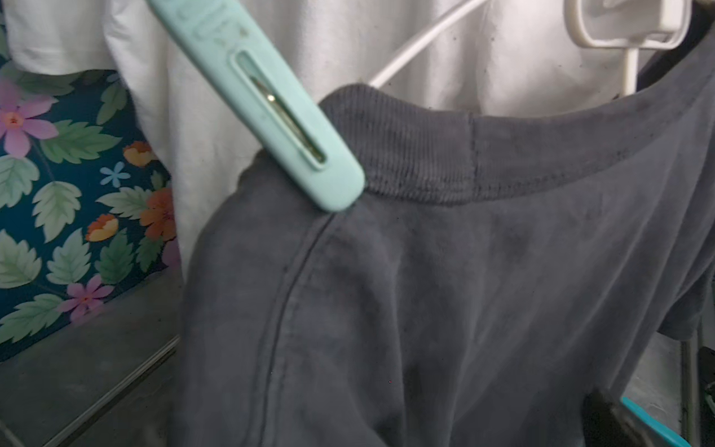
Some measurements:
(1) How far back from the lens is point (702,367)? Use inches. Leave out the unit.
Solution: 21.0
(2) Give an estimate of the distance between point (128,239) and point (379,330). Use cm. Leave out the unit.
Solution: 57.7
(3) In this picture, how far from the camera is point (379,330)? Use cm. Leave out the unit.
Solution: 9.2
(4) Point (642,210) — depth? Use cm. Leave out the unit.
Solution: 15.1
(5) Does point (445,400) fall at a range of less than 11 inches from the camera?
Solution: yes
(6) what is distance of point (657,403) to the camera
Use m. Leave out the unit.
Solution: 0.500
